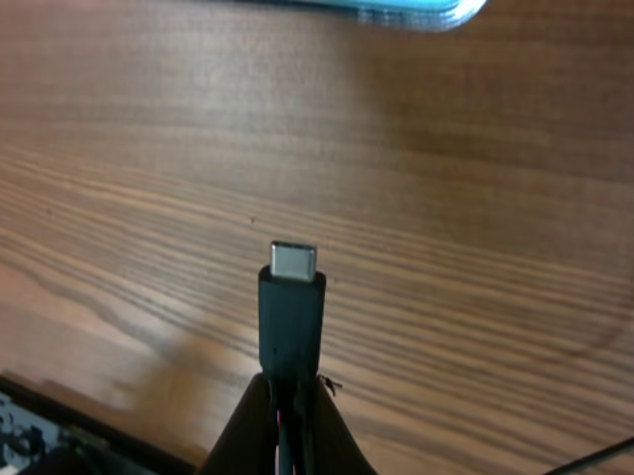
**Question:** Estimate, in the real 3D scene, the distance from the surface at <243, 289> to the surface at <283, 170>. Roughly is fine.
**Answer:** 90 mm

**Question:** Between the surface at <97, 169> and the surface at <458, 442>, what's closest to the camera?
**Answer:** The surface at <458, 442>

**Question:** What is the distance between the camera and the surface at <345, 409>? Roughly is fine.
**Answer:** 294 mm

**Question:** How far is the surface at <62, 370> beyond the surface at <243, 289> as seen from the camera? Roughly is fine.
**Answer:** 76 mm

